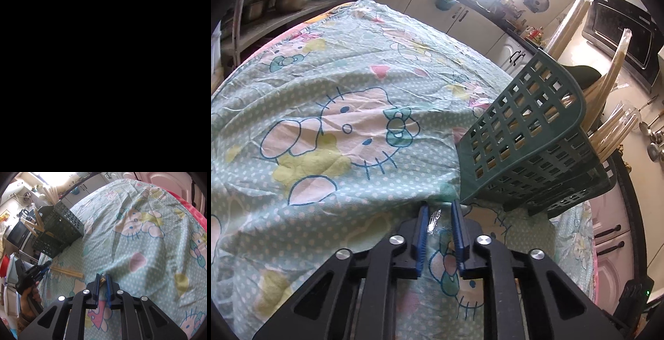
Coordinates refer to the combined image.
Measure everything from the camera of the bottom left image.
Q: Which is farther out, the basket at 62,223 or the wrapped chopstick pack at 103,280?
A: The basket, I'd say.
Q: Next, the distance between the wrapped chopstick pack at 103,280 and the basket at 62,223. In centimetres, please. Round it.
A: Around 17 cm, point to point.
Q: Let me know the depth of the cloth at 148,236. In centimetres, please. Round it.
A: The camera is 11 cm from the cloth at 148,236.
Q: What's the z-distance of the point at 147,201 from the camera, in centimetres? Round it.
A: 15 cm from the camera.
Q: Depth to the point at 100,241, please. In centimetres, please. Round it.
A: Around 17 cm.
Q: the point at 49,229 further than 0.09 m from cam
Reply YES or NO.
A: YES
